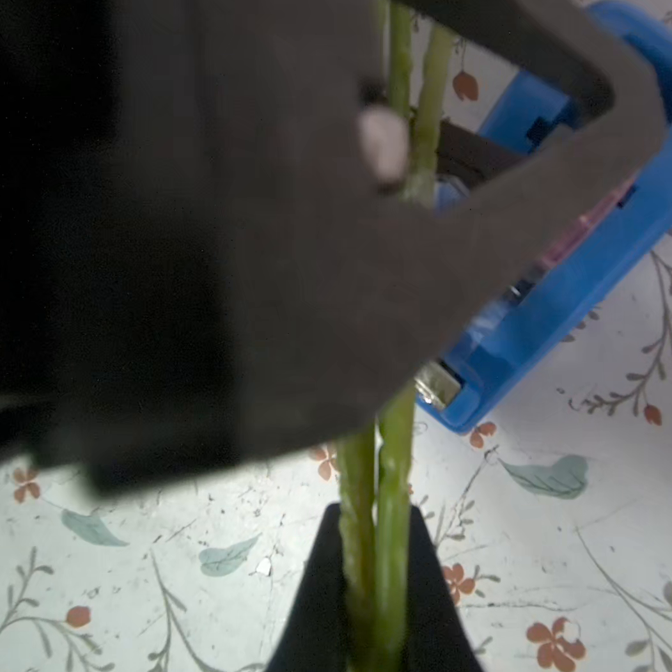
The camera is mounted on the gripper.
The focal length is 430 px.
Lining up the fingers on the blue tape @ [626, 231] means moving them 0.062 meters to the right and 0.052 meters up.
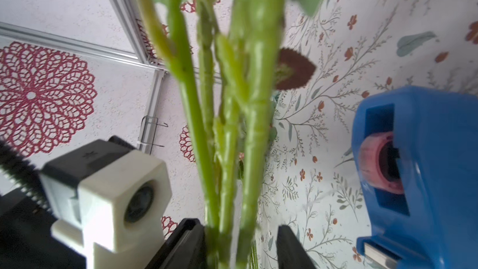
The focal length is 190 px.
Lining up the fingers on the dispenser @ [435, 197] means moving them 0.107 meters to the right and 0.007 meters up.
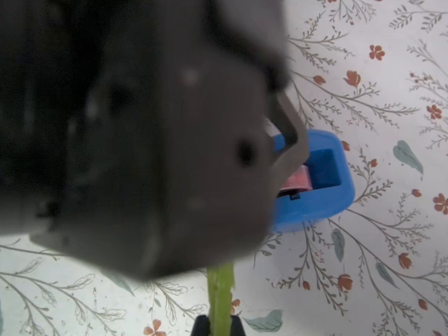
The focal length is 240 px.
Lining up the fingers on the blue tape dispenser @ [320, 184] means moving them 0.064 meters to the right and 0.024 meters up.
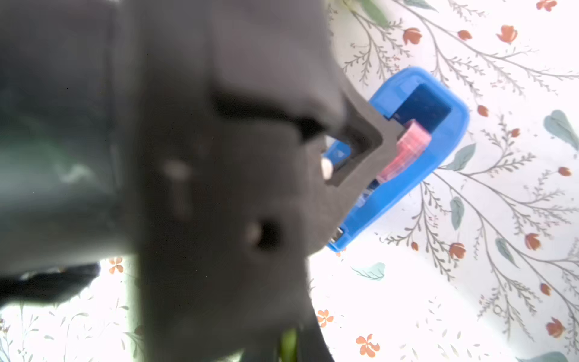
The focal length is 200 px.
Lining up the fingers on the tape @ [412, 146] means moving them 0.066 meters to the right and 0.053 meters up.
